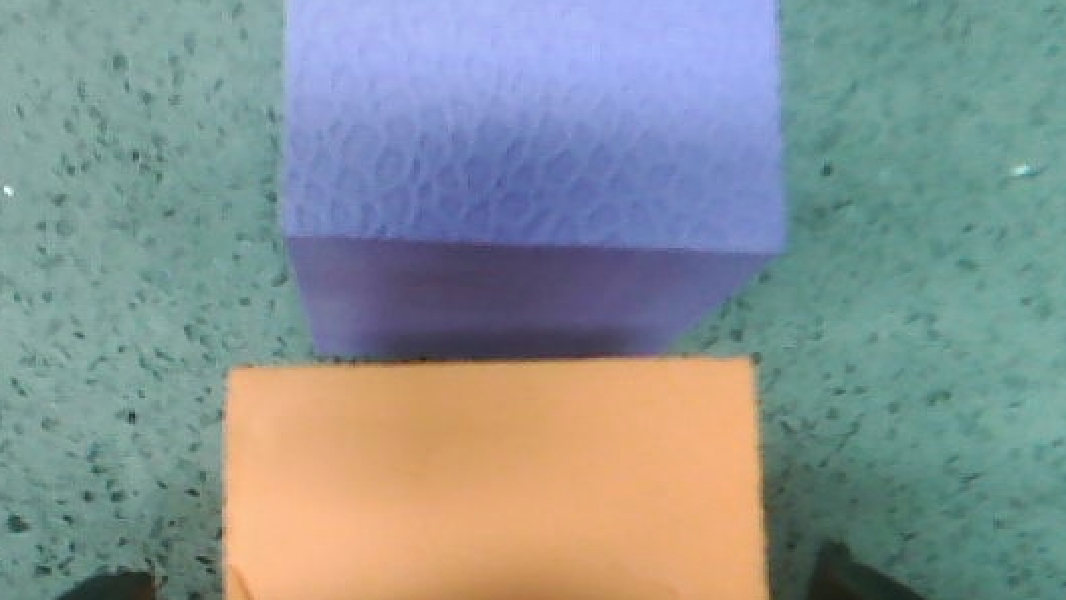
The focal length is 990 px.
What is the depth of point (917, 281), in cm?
18.4
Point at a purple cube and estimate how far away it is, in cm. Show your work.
Location: (536, 154)
Edges: (285, 160), (780, 160)
Apparent size = 780 - 285 = 495 px
True size: about 5.9 cm
Distance = focal length * true size / apparent size = 990 * 5.9 / 495 = 11.8 cm
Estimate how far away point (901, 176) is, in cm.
18.7
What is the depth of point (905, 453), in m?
0.178
